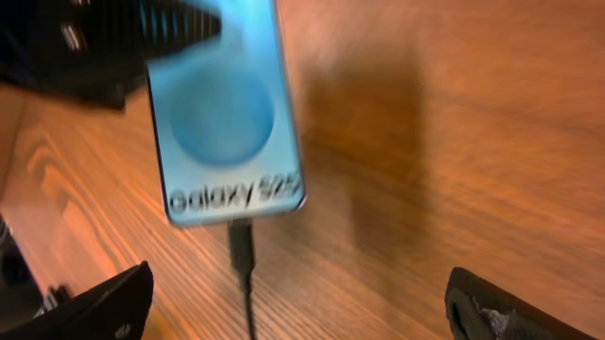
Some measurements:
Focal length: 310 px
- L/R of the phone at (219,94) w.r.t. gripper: Left
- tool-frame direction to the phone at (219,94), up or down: Up
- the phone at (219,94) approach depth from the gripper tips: 0.08 metres
